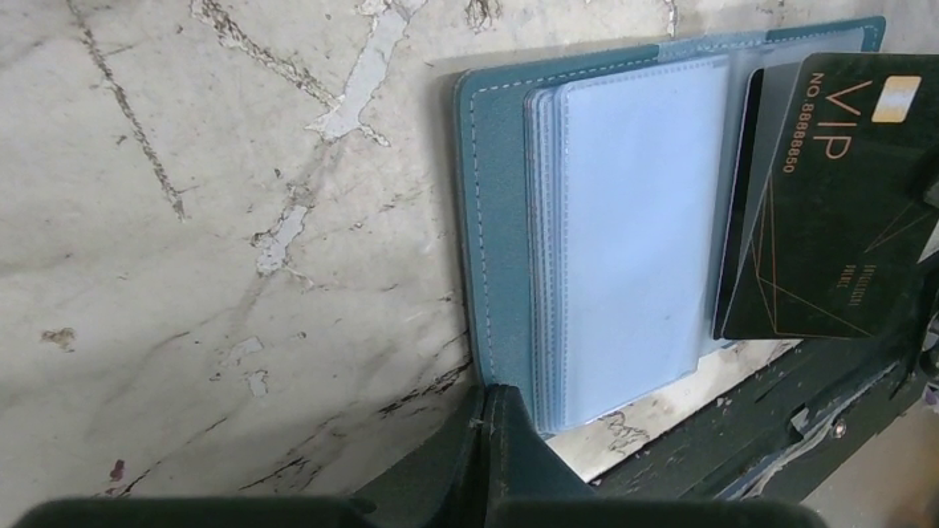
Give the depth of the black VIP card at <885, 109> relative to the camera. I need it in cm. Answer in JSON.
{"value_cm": 14.6}

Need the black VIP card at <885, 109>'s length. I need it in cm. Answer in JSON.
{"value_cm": 8.5}

